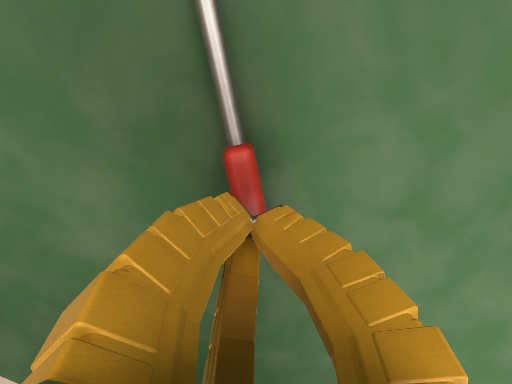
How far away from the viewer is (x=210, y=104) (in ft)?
0.47

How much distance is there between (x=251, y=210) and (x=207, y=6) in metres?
0.10

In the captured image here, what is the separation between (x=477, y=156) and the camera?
0.16 meters

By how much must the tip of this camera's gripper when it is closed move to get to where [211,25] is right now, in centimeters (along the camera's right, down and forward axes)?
(-1.6, -9.5, -1.4)

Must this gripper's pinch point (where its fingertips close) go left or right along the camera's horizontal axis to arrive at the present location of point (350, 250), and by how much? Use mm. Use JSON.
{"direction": "right", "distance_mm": 36}

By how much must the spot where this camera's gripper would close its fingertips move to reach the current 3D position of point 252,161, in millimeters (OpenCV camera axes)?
(2, -35, 8)

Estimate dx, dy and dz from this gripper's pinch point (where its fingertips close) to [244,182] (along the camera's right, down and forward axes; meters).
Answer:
(-0.003, -0.024, 0.011)

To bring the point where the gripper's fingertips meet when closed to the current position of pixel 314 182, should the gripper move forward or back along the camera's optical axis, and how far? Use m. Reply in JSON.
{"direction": "forward", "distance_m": 0.033}

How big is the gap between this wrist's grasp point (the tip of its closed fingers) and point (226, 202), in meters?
0.03

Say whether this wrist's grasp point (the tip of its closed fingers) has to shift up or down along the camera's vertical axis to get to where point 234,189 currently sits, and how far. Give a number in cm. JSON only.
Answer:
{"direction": "up", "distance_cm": 2.0}

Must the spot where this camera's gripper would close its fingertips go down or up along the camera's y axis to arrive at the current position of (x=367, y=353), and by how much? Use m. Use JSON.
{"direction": "down", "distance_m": 0.018}

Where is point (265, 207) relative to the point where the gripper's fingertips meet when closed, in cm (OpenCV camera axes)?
(1.0, -0.9, 3.9)

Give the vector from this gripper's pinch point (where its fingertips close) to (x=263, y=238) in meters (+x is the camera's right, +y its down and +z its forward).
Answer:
(0.007, 0.001, -0.022)

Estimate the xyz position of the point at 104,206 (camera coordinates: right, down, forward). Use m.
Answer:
(-0.097, 0.009, 0.169)

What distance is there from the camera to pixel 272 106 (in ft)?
0.48

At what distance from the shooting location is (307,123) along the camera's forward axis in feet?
0.49

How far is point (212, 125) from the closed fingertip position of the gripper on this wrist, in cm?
6.2

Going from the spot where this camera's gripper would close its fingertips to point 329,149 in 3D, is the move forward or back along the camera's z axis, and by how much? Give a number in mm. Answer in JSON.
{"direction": "forward", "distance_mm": 24}
